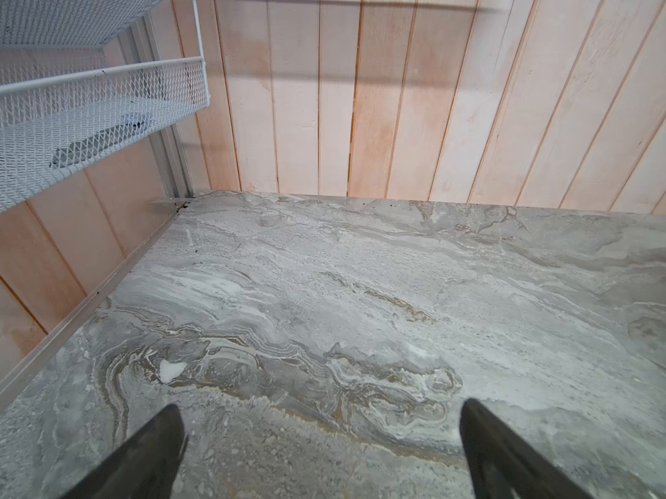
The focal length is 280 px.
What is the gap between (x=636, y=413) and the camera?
209 millimetres

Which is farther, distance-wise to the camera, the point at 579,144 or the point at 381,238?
the point at 579,144

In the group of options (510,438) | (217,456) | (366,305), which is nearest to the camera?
(510,438)

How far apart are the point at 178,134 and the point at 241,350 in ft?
1.218

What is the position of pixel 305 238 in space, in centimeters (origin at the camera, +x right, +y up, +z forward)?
(-3.7, 1.2, 36.2)

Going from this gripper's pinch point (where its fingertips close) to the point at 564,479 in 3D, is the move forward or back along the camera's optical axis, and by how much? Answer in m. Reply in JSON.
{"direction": "back", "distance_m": 0.030}

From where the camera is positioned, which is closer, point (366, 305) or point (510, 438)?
point (510, 438)

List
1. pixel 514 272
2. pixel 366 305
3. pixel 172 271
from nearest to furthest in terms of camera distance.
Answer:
pixel 366 305 → pixel 172 271 → pixel 514 272

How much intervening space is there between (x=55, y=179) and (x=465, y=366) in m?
0.314

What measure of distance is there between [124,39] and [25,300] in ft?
1.015

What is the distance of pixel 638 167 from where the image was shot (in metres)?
0.444

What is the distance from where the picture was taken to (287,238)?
361mm

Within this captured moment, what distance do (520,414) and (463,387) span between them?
0.039 meters

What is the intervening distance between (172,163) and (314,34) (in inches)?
10.91

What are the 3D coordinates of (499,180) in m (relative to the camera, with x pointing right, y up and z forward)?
(0.265, 0.102, 0.464)

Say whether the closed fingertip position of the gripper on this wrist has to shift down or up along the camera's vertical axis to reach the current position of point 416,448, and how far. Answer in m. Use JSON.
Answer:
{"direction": "down", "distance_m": 0.069}

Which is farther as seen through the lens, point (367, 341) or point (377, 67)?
point (377, 67)

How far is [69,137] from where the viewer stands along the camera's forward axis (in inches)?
7.29

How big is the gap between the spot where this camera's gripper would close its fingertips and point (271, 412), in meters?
0.123

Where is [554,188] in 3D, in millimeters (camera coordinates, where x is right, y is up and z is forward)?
(352, 91, 465)

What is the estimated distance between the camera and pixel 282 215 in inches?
15.92

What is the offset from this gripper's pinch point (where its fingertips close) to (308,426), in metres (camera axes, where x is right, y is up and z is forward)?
(-0.012, -0.060, 0.097)

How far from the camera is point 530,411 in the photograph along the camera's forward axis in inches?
8.10

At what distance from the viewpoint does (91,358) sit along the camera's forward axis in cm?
21.8

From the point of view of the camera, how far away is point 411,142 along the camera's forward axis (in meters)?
0.440

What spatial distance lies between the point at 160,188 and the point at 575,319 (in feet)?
1.838

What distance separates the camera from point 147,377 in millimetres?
209
